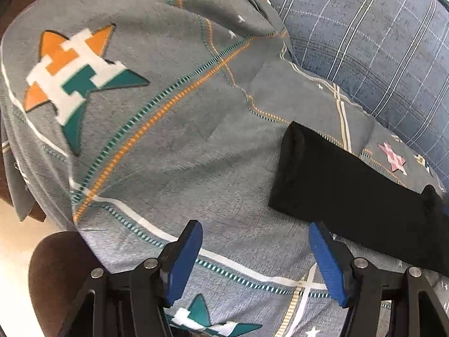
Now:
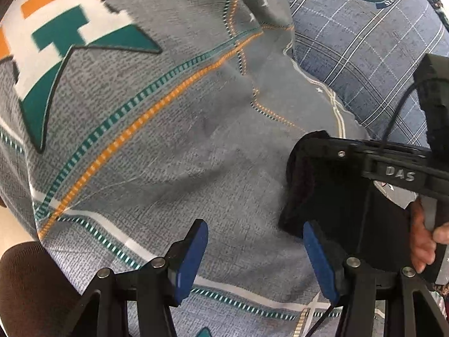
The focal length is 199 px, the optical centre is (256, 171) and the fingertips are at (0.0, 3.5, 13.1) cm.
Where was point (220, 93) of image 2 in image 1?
[207, 104]
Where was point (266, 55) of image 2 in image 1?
[260, 63]
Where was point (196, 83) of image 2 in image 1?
[181, 100]
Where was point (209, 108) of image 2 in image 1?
[198, 117]
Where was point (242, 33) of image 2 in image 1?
[225, 50]
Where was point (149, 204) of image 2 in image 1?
[156, 192]
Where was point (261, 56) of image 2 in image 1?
[251, 65]
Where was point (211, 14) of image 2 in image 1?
[189, 42]
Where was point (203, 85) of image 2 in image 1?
[188, 101]
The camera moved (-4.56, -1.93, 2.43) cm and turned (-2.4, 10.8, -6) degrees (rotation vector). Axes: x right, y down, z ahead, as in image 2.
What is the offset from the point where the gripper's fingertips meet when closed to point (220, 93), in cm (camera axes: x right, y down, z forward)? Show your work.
Match in image 1: (207, 104)
Lens distortion: small
With the camera's turn undone = (207, 104) rotated by (2.4, -10.8, 6) degrees = (172, 83)
Disparity in x = 172 − 220 = -48 px
Pixels from centre = 172 − 256 = -84 px
Depth = (focal length × move right − pixels from centre × move ahead) ÷ disparity = (199 × (-4.56) − (-84) × 2.43) ÷ (-48) = (-907.44 − (-204.12)) ÷ (-48) = -703.32 ÷ (-48) = 14.7 cm
Right of the camera ≈ -2.8 cm
Down from the camera ≈ -6.1 cm
From the fingertips = (right, down, depth) − fingertips = (-2.8, -6.1, 14.7) − (0.0, 3.5, 13.1) = (-2.8, -9.6, 1.6) cm
Between the fingers? no
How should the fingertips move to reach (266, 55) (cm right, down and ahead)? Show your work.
Match in image 1: (260, 63)
Lens distortion: significant, but it mostly cancels in the depth
With the camera's turn undone = (260, 63) rotated by (2.4, -10.8, 6) degrees = (234, 50)
Disparity in x = 234 − 266 = -32 px
Pixels from centre = 234 − 256 = -22 px
Depth = (focal length × move right − pixels from centre × move ahead) ÷ disparity = (199 × (-4.56) − (-22) × 2.43) ÷ (-32) = (-907.44 − (-53.46)) ÷ (-32) = -853.98 ÷ (-32) = 26.7 cm
Right of the camera ≈ 1.6 cm
Down from the camera ≈ -17.7 cm
From the fingertips = (right, down, depth) − fingertips = (1.6, -17.7, 26.7) − (0.0, 3.5, 13.1) = (1.6, -21.2, 13.6) cm
Between the fingers? no
